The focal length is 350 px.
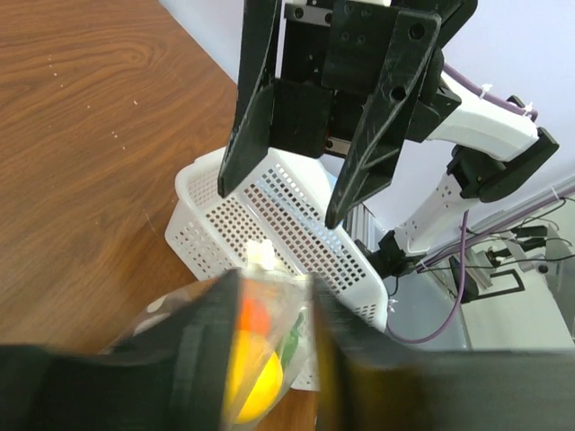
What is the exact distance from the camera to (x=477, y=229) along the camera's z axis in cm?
98.6

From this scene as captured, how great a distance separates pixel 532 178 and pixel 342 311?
3.307 ft

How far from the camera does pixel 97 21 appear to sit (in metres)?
0.58

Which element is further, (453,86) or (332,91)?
(453,86)

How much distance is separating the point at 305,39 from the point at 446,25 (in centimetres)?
12.6

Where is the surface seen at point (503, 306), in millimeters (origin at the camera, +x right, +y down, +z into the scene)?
(1603, 674, 2646)

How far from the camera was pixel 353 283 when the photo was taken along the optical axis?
615 mm

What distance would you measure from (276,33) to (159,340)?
0.619 feet

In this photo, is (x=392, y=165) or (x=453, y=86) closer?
(x=392, y=165)

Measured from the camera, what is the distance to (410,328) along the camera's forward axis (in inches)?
33.55

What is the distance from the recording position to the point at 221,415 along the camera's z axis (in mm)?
112

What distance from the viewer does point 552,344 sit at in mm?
2342

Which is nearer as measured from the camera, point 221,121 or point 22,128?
point 22,128

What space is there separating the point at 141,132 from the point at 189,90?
0.20m

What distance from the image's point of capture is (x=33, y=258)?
0.33m

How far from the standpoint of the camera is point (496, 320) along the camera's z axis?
8.596 feet

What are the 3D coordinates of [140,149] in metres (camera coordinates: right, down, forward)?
(-0.221, -0.100, 0.504)
